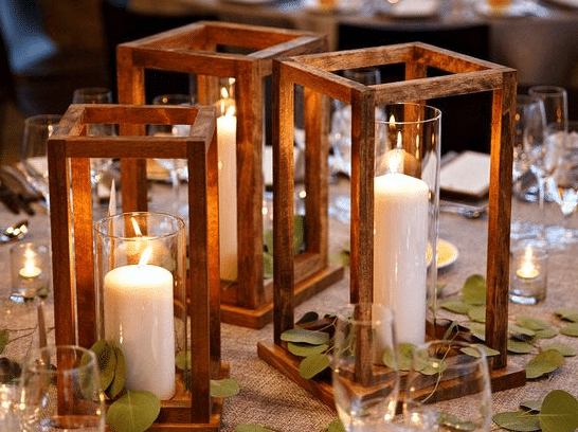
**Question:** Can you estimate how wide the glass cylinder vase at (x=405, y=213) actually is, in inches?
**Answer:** Roughly 3 in.

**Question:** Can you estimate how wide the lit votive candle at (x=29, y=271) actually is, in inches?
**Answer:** Roughly 2 in.

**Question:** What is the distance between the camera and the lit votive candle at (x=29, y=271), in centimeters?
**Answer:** Roughly 235 cm.

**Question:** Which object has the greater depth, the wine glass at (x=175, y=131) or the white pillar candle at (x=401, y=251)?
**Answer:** The wine glass.

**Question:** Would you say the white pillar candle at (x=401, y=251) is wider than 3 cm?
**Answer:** Yes.

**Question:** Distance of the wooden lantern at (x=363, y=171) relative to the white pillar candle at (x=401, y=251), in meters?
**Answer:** Roughly 0.15 m.

